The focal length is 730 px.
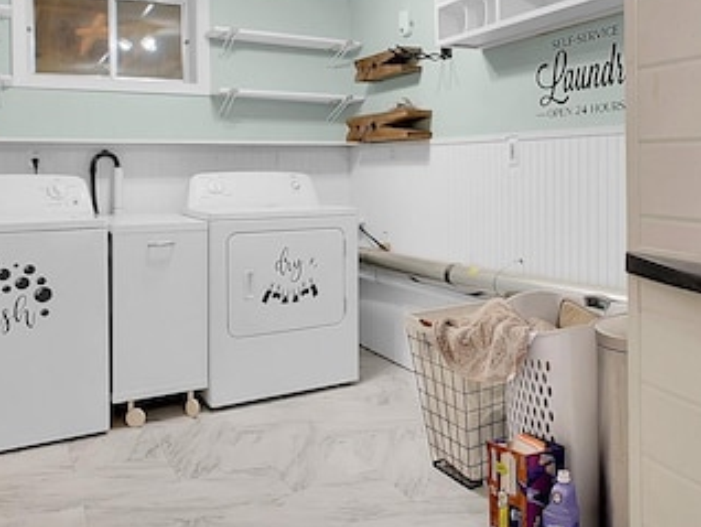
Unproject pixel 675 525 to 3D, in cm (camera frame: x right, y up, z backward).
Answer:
(72, -57, -159)

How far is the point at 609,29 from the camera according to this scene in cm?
268

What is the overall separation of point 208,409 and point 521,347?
1.93 metres

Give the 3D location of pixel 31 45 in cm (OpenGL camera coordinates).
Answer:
(-168, 119, -413)

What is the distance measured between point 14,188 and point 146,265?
758mm

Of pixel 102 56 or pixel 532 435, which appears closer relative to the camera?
pixel 532 435

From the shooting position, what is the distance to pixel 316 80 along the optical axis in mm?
4744

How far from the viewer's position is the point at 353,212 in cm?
392

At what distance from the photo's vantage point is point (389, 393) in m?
3.81

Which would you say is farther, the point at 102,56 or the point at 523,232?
the point at 102,56

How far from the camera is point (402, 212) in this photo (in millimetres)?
4362

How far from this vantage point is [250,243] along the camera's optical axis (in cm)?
370

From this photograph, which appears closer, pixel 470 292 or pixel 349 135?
pixel 470 292

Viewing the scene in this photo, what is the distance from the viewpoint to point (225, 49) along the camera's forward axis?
4477 mm

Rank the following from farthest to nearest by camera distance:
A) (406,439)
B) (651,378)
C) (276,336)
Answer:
(276,336)
(406,439)
(651,378)

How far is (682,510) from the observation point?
5.14 ft

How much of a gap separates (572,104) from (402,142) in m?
1.45

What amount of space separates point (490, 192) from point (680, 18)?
7.06ft

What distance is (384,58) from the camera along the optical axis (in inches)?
165

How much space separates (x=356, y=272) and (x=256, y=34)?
5.19 feet

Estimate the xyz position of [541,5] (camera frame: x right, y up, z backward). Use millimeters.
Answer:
(845, 1148, -3072)

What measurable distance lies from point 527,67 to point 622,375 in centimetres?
169

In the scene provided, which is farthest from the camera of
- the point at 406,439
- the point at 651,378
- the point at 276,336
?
the point at 276,336
